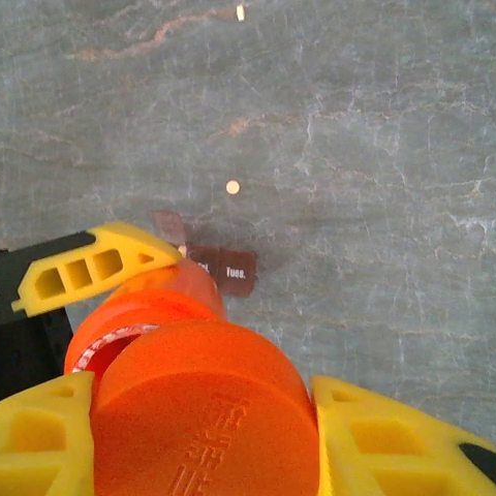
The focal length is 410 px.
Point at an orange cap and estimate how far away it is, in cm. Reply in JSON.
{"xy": [202, 410], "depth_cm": 7.1}
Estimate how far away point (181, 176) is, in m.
0.368
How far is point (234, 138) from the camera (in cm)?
35.4
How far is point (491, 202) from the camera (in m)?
0.308
